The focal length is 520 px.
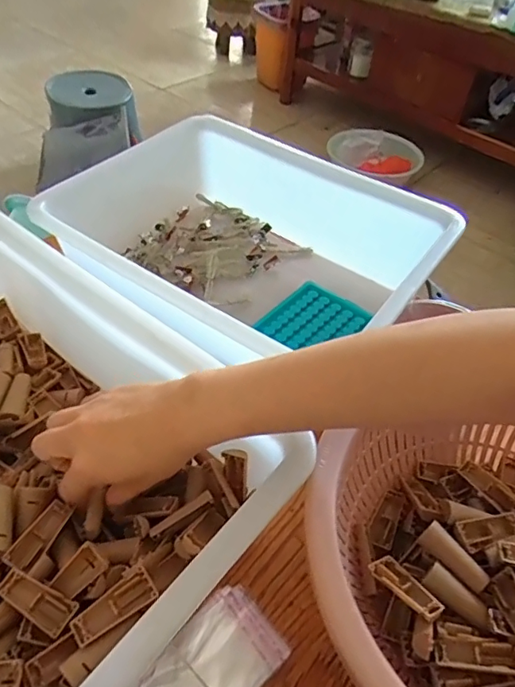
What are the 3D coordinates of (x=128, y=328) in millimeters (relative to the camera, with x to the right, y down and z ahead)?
(-102, -12, 406)

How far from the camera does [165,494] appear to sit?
387 mm

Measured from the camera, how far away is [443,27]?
1.49m

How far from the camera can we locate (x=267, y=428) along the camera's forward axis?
1.027 feet

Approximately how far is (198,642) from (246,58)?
2711 mm

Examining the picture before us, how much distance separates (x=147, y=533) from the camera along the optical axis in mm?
366

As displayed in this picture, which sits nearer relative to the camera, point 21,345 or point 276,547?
point 276,547

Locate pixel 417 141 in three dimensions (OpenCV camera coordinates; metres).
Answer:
(0.550, -0.694, 1.773)

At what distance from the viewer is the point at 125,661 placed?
258 millimetres

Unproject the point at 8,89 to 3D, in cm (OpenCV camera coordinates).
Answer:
(-97.6, -99.5, 202.5)

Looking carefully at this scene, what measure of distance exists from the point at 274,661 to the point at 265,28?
2333mm

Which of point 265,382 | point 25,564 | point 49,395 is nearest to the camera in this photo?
point 265,382

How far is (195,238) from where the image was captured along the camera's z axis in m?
0.64

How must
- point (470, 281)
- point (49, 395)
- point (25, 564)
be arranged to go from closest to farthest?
1. point (25, 564)
2. point (49, 395)
3. point (470, 281)

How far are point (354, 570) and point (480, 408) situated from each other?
170 mm

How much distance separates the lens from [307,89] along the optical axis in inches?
86.48

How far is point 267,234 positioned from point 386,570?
44.4 cm

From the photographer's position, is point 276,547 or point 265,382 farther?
point 276,547

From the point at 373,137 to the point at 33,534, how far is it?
5.692 ft

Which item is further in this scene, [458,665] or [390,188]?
[390,188]

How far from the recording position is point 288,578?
39.9 centimetres

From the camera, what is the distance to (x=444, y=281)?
4.791 ft

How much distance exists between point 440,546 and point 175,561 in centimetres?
18.2
